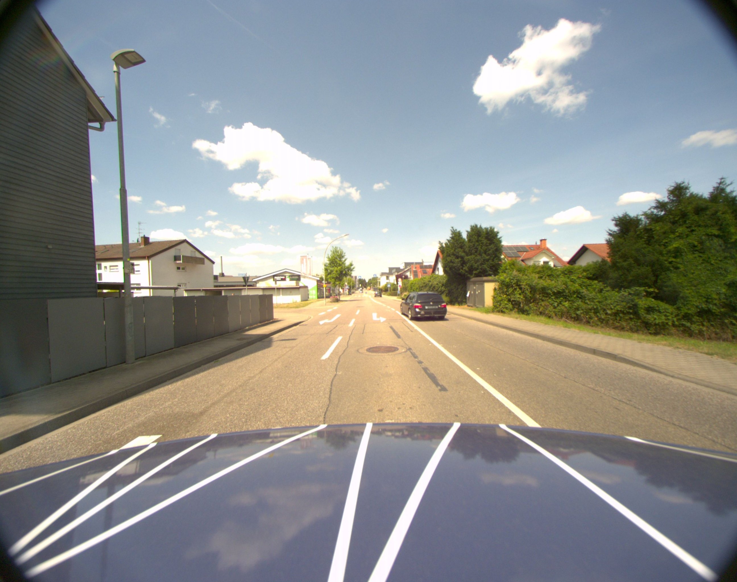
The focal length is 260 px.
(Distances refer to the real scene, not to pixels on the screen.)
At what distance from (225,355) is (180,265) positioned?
144ft

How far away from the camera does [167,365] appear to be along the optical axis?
239 inches

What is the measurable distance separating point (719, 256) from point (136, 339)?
2299 cm

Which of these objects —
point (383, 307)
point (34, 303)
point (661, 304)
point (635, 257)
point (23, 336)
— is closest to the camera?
point (23, 336)

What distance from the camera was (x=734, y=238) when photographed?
11.9 m

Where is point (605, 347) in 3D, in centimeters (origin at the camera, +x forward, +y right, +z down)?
(656, 596, 135)

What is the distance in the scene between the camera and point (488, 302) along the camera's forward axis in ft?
57.6

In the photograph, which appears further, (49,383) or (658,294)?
(658,294)

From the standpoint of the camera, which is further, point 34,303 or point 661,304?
point 661,304

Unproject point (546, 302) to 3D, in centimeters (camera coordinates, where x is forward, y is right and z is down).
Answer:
(1398, 952, 46)

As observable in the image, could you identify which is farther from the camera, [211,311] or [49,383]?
[211,311]

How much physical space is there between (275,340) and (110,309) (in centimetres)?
489

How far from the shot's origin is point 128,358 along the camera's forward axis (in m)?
5.54

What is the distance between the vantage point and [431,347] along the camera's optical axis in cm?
742

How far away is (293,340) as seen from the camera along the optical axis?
31.2ft

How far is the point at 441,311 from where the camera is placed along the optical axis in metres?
11.8

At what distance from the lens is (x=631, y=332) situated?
501 inches

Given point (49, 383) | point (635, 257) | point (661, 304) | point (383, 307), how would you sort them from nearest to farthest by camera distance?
1. point (49, 383)
2. point (661, 304)
3. point (635, 257)
4. point (383, 307)

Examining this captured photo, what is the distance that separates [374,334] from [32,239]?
9.80m

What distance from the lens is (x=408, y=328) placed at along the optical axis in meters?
11.5

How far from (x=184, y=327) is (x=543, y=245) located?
152ft

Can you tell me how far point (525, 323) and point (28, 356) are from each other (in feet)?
45.7

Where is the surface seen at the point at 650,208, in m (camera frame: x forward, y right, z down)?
(14.39, 15.60, -4.76)
